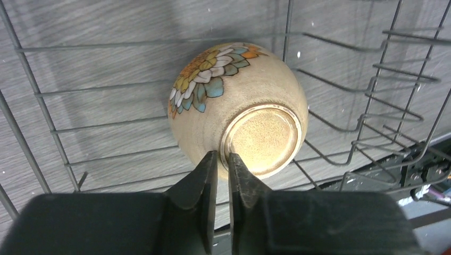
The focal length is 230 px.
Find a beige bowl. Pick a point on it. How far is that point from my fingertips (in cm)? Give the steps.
Where the fingertips would meet: pixel (220, 156), depth: about 14.9 cm
Beige bowl: pixel (239, 112), depth: about 13.8 cm
Forward = object depth - fingertip depth = 13.8 - 14.9 = -1.1 cm
Right of the fingertips: about 1.1 cm
Down from the fingertips: about -2.7 cm
Straight-line distance = sqrt(forward^2 + right^2 + down^2) = sqrt((-1.1)^2 + 1.1^2 + (-2.7)^2) = 3.1 cm
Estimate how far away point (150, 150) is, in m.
0.227
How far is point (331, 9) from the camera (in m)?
0.213
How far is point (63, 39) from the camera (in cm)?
16.8
